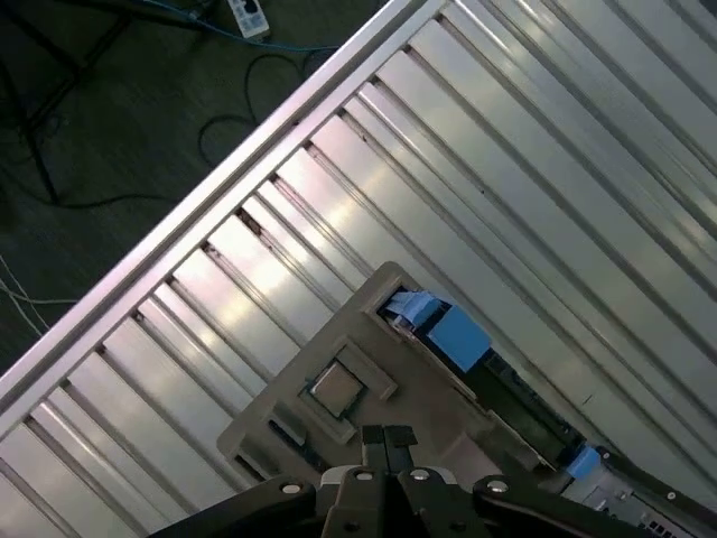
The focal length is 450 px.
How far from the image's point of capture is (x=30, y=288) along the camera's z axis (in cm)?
119.2

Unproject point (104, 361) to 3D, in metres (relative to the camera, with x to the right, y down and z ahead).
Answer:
(-0.206, 0.072, 0.362)

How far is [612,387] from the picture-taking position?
1.240ft

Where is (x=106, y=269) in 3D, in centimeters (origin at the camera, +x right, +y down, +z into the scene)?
(-67.5, -1.2, 119.7)

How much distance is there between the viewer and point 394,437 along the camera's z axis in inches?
5.94

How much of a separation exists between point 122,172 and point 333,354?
1106 millimetres

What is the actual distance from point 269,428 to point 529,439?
0.19m

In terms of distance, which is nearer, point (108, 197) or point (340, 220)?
point (340, 220)

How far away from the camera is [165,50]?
121.6 cm

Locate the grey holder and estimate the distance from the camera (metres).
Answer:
(419, 386), 0.360 metres

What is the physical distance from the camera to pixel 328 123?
37.4 centimetres

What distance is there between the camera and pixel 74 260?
3.925ft

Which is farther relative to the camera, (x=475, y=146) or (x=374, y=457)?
(x=475, y=146)

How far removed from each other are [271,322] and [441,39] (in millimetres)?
282

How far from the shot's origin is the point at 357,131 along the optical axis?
382 millimetres

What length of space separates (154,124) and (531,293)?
117.1cm

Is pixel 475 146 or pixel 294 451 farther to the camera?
pixel 475 146

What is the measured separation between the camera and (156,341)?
1.199 feet
